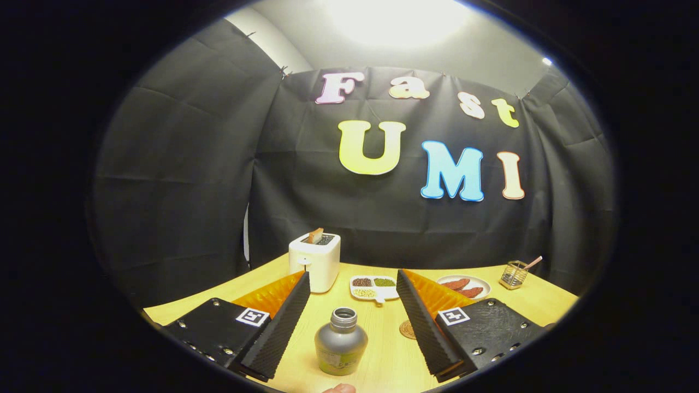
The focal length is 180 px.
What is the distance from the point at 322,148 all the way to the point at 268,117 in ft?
1.522

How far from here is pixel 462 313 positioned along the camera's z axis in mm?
63

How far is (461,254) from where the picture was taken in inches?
26.27

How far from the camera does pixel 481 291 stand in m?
0.364

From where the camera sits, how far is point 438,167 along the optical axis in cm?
70.2

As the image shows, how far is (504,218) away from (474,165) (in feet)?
1.094

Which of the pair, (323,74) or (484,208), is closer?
(484,208)

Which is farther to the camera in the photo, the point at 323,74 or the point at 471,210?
the point at 323,74

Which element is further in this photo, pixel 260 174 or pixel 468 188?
pixel 260 174

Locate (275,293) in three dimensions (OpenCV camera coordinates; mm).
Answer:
(-55, 71, 101)

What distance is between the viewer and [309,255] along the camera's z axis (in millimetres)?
397

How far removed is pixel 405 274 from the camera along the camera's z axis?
13.8cm

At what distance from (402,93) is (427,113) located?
20.6 cm

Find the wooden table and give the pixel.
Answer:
(382, 355)

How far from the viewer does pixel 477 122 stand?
2.285ft

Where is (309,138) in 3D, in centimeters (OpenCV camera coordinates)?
(-21.7, -36.0, 78.7)

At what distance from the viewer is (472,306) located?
0.218 ft

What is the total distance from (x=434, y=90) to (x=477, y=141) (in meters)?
0.420
